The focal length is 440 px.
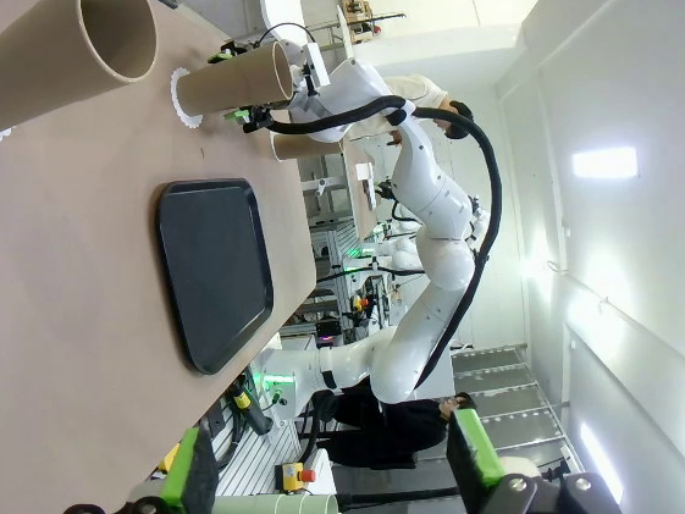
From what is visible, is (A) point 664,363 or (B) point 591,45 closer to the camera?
(A) point 664,363

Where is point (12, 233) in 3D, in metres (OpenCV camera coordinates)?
(-0.267, -0.021, 0.290)

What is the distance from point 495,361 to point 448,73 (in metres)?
3.56

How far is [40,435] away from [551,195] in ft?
14.87

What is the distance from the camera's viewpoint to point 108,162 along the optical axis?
0.43 m

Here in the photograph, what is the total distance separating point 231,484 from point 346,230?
2.27 m

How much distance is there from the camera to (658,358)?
7.718 ft

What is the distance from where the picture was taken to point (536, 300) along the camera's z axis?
4.89 m

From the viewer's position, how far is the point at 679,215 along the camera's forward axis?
2068mm

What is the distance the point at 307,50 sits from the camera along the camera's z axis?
0.67 m

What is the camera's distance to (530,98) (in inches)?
160.91

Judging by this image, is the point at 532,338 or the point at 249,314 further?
the point at 532,338

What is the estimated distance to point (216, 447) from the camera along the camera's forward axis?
0.82 metres

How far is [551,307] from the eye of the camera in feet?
14.62

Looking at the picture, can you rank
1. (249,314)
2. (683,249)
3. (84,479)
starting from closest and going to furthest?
1. (84,479)
2. (249,314)
3. (683,249)

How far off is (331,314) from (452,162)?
10.702 feet

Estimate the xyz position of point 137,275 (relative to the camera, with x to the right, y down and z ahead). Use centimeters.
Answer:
(-22.9, 2.0, 46.0)

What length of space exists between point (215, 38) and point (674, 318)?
9.254ft

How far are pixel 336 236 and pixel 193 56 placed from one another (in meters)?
2.13

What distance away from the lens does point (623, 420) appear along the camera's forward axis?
2.86 metres

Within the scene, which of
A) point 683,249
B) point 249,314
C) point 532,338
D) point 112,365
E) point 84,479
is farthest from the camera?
point 532,338

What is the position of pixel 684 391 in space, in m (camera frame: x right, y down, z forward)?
(2.088, 0.799, 2.033)

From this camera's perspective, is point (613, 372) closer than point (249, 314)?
No
